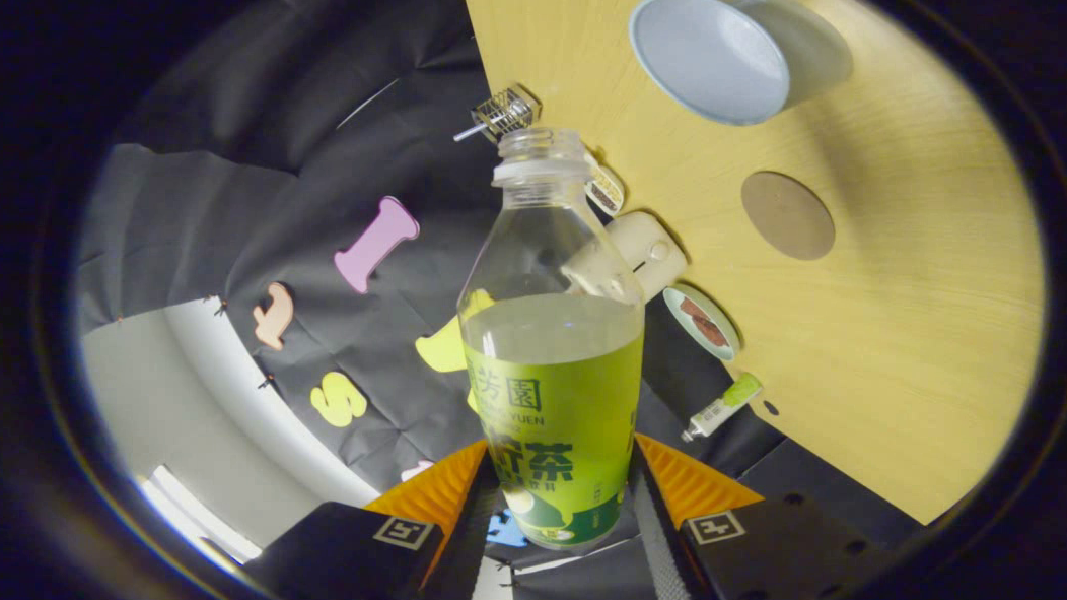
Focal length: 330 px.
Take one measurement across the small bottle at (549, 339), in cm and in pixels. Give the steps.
Real size: about 5.4 cm
Edge pixels: (463, 339), (642, 339)
Size in the image = 642 - 463 = 179 px
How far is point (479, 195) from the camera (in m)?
0.764
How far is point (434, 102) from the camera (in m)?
0.701
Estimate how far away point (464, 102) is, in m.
0.703
